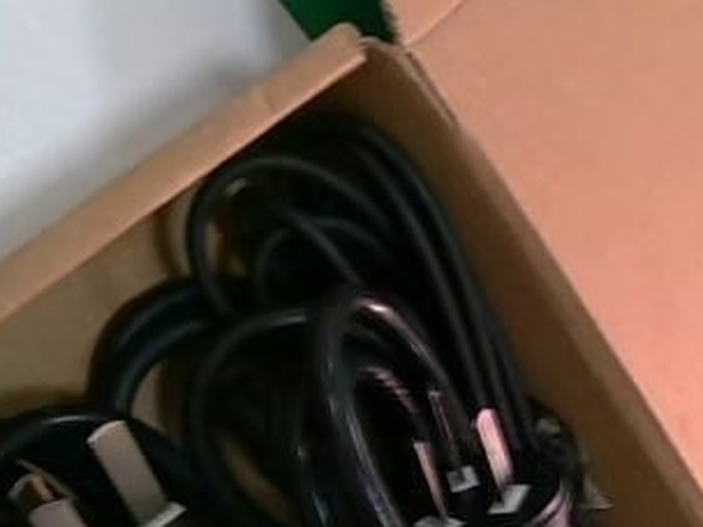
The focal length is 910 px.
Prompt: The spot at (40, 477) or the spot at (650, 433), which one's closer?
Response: The spot at (40, 477).

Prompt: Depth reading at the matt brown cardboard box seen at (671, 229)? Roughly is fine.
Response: Around 24 cm.

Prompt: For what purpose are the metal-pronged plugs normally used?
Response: Connecting electrical devices to a power outlet.

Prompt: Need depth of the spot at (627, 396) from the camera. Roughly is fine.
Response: The camera is 20 cm from the spot at (627, 396).

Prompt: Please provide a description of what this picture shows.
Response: The picture shows an open brown cardboard box containing coiled black cables with metal-pronged plugs, beside a pale surface with a small patch of green at the top.

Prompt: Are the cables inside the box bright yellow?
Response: No, they are black.

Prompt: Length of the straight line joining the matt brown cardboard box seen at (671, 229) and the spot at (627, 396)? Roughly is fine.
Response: Around 6 cm, point to point.

